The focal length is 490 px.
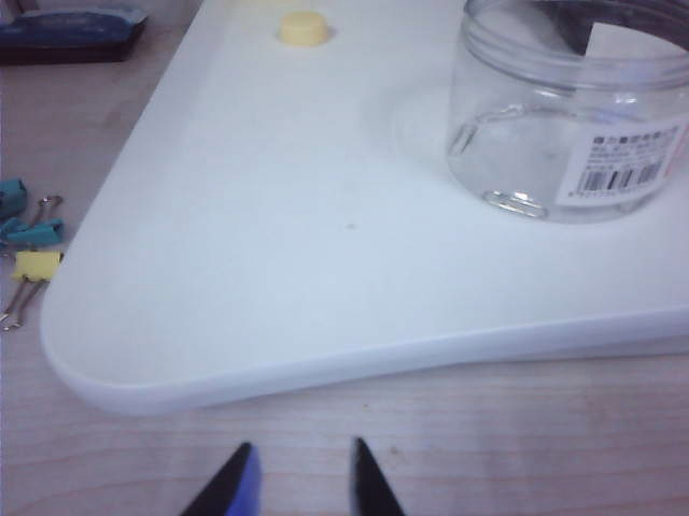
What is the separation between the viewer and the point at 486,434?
0.197 meters

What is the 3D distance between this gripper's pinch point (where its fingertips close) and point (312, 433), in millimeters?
111

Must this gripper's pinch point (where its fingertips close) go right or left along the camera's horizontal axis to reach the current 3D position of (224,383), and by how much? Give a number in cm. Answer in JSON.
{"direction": "left", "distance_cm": 3.3}

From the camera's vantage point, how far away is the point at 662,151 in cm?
18.3

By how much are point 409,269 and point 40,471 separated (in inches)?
6.56

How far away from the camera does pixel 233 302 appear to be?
0.181 metres

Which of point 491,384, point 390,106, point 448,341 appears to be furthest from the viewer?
point 390,106

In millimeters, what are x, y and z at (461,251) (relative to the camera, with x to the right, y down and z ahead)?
(43, -3, 194)

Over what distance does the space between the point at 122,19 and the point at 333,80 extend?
0.312 meters

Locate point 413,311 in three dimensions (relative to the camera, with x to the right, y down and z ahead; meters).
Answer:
(0.022, 0.019, 0.174)

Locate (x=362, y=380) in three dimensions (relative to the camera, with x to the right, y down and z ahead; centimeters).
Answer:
(0.4, 5.4, 21.7)

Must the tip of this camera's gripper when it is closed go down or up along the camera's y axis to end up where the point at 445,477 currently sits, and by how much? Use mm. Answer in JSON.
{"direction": "down", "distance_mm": 45}

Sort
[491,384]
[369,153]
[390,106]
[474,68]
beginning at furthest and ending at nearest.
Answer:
[390,106], [369,153], [491,384], [474,68]

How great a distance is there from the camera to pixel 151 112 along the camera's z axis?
280 millimetres

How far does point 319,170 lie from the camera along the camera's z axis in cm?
23.6

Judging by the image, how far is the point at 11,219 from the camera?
0.297 meters

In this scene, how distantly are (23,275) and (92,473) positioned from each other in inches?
5.40

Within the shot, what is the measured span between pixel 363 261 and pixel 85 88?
37.5 centimetres

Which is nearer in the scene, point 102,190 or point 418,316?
point 418,316

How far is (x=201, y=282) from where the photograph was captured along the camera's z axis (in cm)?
18.8

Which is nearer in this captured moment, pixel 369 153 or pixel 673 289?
pixel 673 289

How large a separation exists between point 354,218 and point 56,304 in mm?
119

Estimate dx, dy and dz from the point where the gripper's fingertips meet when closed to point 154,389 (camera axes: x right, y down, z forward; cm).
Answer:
(-5.5, 0.4, 6.3)

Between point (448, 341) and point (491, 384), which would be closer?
point (448, 341)

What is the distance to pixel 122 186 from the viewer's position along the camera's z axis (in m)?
0.233

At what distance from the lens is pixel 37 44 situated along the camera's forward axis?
0.458m

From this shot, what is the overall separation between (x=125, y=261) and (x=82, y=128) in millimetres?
249
